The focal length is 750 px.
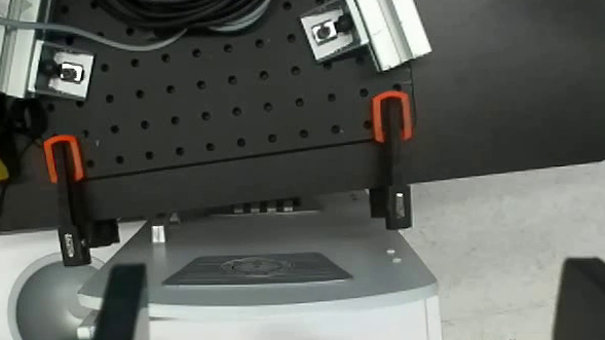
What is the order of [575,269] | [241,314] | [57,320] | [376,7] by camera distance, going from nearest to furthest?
[575,269]
[241,314]
[376,7]
[57,320]

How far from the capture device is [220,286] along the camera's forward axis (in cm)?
53.7

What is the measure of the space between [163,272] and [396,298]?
18.4 cm

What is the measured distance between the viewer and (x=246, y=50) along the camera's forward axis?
609 millimetres

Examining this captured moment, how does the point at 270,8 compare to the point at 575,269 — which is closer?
the point at 575,269

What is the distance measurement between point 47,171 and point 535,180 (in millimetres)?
986

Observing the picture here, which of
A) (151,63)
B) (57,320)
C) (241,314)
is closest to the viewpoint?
(241,314)

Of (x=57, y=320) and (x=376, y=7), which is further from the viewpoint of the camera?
(x=57, y=320)

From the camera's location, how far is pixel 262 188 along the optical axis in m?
0.627

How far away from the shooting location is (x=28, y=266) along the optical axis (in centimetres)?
91.5

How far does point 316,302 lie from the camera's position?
1.665ft

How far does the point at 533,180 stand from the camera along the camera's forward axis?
138.7 cm

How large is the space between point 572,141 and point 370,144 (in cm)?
16.0

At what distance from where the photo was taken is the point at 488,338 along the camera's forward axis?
1412 millimetres

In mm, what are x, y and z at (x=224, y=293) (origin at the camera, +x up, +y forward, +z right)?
(-87, 528, -56)

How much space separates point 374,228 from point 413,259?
0.116 meters

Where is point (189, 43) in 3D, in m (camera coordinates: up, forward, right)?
(0.102, 0.606, -0.092)

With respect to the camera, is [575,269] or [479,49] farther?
[479,49]

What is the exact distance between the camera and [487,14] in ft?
2.032

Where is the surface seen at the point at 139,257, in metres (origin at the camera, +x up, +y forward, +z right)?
(-0.075, 0.631, -0.140)

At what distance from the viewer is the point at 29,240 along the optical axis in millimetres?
912

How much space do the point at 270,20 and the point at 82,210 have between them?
0.220 m

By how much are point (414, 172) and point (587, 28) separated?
0.171 meters
